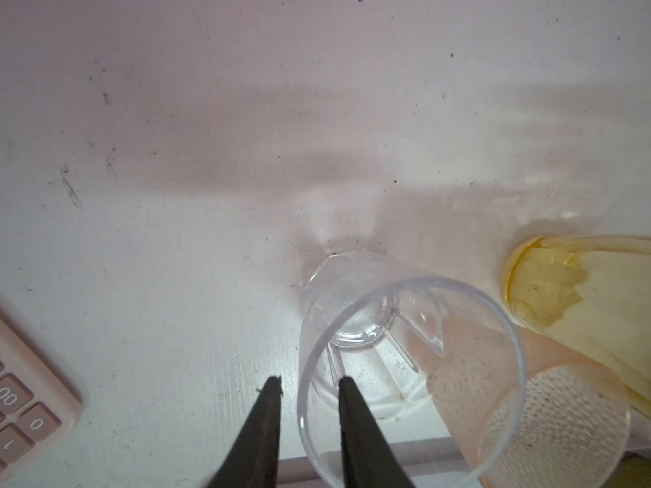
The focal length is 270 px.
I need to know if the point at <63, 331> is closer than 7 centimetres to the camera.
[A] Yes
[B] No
B
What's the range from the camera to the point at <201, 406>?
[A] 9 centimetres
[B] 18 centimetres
B
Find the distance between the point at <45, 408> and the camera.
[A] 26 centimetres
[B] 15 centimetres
B
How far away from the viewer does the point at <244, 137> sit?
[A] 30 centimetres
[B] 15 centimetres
B
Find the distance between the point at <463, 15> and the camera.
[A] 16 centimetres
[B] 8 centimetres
A
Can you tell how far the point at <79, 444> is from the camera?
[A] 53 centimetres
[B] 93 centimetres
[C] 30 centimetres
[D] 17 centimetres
D
